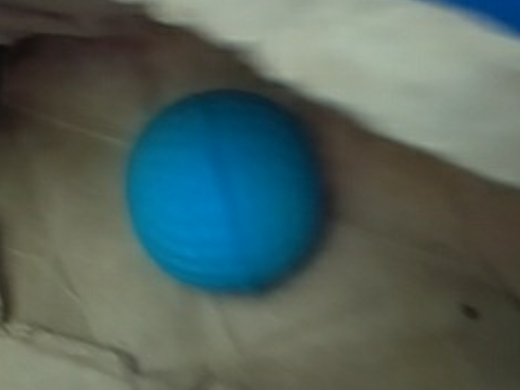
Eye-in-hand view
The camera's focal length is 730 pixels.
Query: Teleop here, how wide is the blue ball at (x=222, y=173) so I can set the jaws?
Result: 3.8 centimeters.
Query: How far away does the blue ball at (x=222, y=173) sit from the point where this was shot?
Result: 13.5 centimeters.
